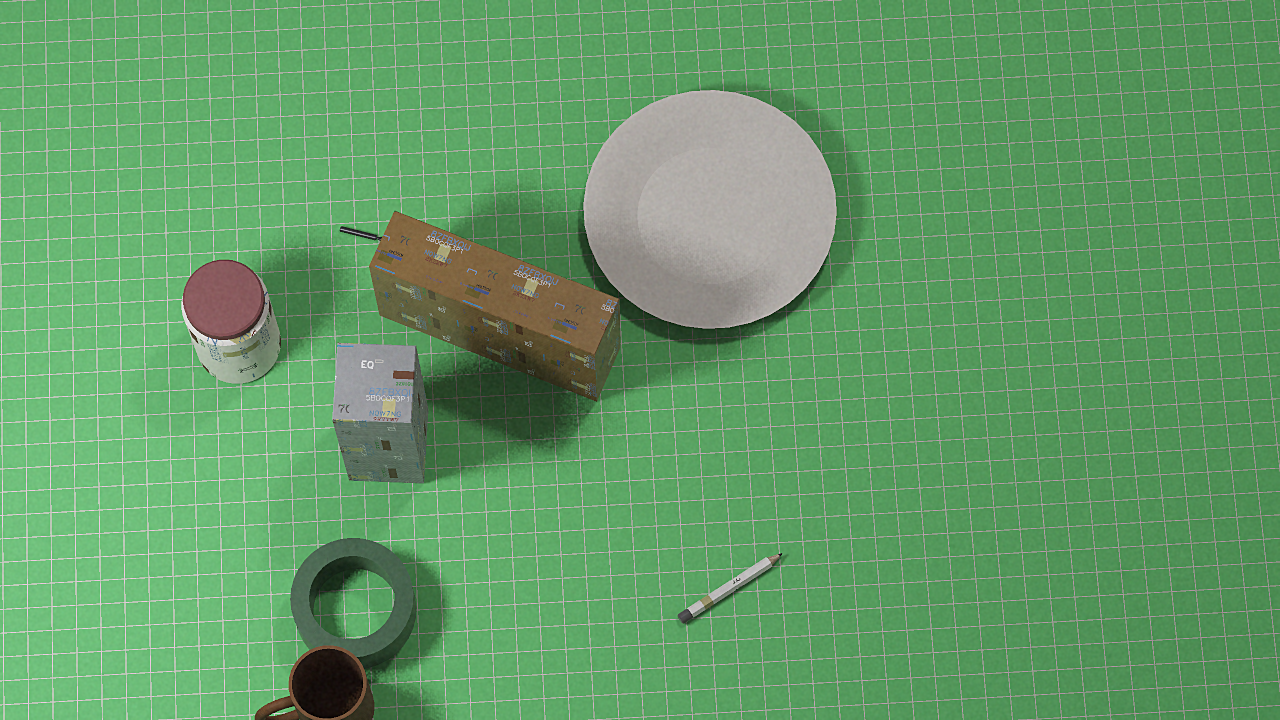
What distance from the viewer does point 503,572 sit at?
3.42 meters

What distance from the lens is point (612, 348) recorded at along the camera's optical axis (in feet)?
11.26

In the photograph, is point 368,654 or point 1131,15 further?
point 1131,15

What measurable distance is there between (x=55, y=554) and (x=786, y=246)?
2.378 ft

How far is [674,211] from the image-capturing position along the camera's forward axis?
3519 millimetres

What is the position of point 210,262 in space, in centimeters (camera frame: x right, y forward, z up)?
(-38.1, 336.2, 8.6)

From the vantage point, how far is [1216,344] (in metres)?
3.48

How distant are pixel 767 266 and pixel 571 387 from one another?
216mm

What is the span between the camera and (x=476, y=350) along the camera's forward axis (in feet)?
11.38

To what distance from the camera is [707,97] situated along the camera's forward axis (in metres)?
3.53

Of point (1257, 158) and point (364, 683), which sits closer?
point (364, 683)

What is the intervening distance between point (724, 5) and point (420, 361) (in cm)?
45.1

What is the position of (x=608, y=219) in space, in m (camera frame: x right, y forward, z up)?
(-0.029, 3.505, 0.130)

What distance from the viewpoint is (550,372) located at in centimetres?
343.9

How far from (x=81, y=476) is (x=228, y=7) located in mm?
475

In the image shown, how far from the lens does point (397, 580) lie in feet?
11.05
